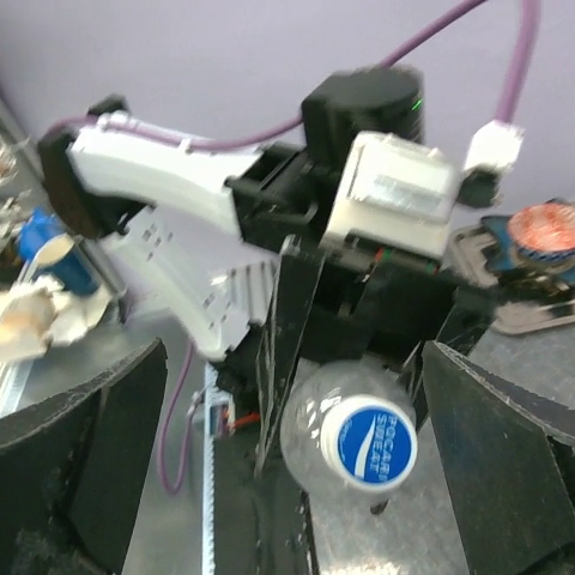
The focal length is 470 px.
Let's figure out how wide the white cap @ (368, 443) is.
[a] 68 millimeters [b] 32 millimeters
b
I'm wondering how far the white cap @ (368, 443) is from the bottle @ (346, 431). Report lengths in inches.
0.3 inches
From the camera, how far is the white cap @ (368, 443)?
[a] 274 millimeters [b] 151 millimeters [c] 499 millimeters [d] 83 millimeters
b
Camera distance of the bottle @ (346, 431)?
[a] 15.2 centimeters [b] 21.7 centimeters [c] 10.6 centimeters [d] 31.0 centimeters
a
